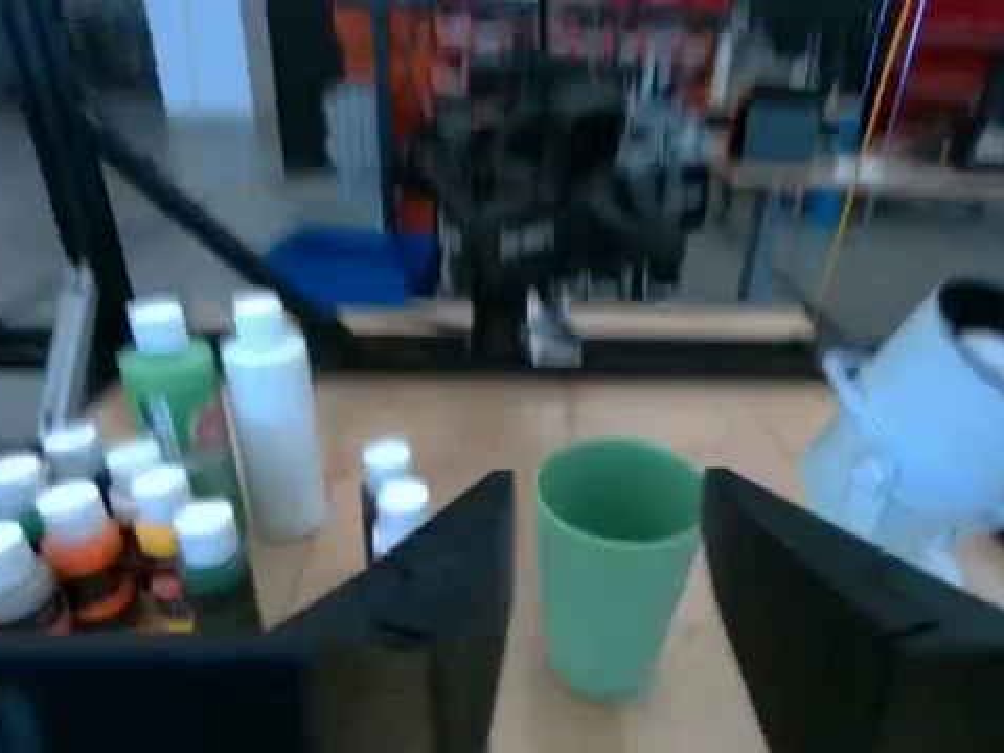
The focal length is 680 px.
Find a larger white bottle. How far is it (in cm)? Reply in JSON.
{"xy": [266, 356], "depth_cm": 40.3}
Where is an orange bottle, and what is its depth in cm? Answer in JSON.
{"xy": [84, 540], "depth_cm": 33.9}
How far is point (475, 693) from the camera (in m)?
0.076
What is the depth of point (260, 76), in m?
3.574
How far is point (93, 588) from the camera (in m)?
0.347
